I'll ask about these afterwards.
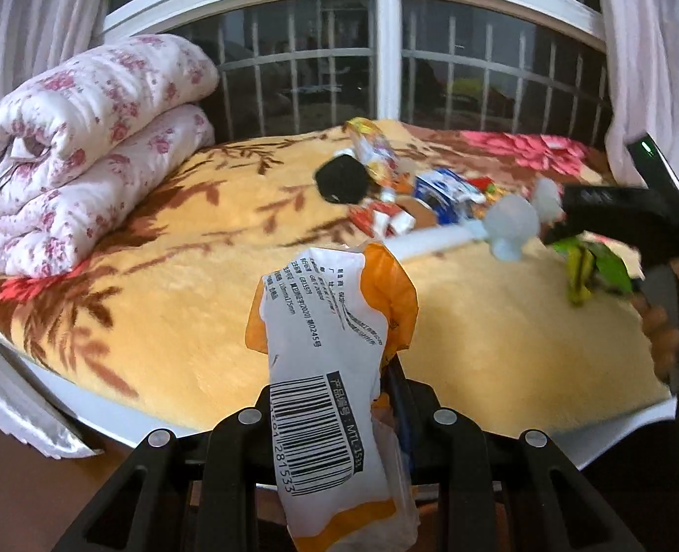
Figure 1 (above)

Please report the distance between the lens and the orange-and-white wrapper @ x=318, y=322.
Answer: 8.9 cm
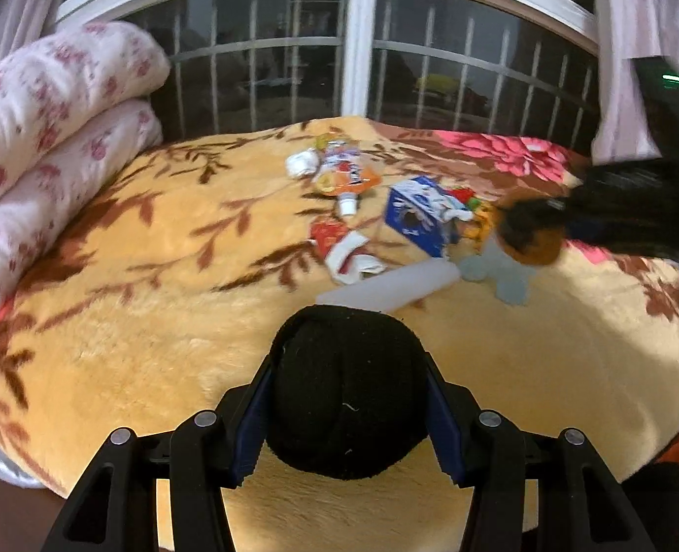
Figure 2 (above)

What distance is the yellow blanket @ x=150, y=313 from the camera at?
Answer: 18.9 cm
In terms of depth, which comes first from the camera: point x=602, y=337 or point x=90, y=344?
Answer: point x=90, y=344
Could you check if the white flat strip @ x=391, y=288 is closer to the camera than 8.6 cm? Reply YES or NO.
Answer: NO
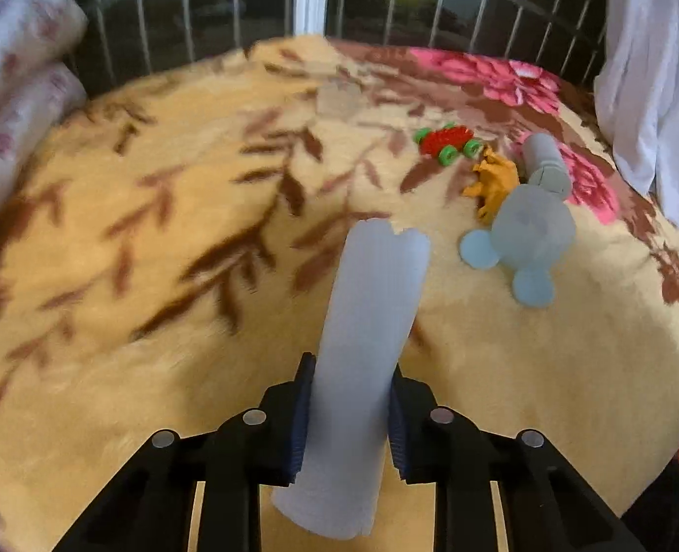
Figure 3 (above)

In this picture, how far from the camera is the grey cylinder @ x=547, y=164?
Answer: 22.4 cm
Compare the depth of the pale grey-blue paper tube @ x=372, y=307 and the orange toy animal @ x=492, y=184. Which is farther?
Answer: the orange toy animal
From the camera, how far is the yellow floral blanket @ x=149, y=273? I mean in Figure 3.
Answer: 17.0 cm
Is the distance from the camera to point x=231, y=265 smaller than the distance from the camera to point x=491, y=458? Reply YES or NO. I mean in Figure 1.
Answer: NO
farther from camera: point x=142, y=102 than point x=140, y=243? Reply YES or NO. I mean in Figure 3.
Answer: YES
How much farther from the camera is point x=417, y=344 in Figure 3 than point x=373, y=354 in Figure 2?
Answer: 4.6 cm
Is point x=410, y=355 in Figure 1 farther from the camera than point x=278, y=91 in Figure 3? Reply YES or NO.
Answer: NO
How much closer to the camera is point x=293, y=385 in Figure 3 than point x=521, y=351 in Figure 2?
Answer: 8.0 cm
